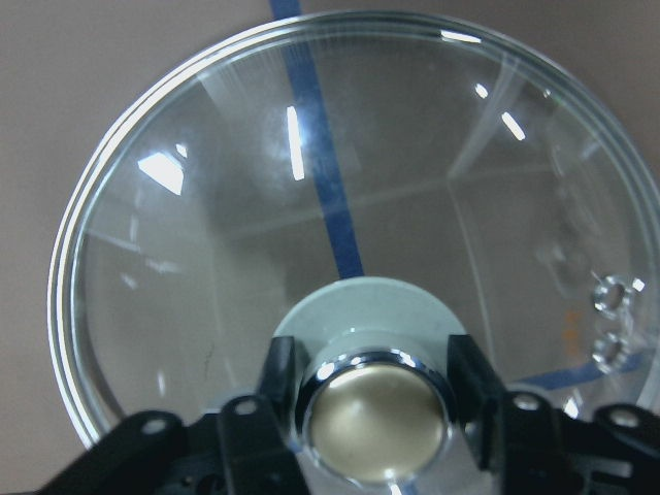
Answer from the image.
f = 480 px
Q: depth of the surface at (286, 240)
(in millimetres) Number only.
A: 197
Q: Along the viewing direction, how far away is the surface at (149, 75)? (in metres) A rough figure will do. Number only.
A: 0.18
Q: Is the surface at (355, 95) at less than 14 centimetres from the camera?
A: no
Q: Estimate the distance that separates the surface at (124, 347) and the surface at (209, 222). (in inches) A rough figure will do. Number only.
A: 3
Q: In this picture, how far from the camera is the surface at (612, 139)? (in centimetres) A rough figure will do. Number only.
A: 19
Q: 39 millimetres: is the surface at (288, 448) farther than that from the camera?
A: yes
